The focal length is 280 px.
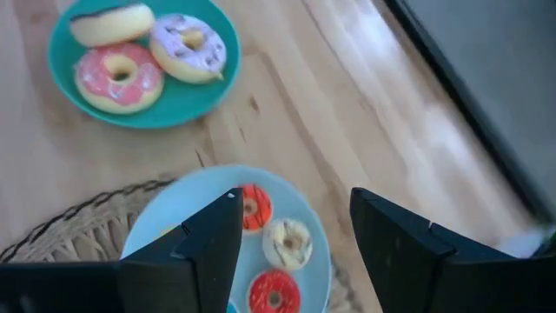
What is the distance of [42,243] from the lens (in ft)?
0.802

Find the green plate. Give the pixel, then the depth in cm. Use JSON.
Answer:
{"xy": [174, 99], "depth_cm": 31.8}

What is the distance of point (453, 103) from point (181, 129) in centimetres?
38.0

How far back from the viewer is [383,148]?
0.357 meters

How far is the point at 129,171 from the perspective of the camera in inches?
11.23

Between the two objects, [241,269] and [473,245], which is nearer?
[473,245]

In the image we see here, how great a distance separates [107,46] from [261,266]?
0.907ft

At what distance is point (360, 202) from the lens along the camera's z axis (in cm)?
9.5

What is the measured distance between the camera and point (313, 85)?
369 mm

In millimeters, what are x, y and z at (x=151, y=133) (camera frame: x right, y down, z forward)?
(-135, -23, 304)

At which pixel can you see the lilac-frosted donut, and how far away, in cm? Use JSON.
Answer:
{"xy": [188, 45], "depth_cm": 31.0}

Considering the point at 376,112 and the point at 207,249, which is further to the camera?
the point at 376,112

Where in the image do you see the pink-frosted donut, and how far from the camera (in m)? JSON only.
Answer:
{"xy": [119, 77], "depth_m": 0.296}

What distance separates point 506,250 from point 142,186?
0.404 metres

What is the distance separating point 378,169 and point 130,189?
0.278 m

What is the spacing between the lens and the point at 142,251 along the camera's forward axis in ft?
0.202

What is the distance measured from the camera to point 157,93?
302 millimetres

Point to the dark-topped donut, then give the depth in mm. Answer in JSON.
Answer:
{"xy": [110, 21], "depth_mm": 278}

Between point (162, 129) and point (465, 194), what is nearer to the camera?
point (162, 129)

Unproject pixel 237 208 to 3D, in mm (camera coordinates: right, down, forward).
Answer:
(-13, 17, 92)

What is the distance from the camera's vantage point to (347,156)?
343 millimetres
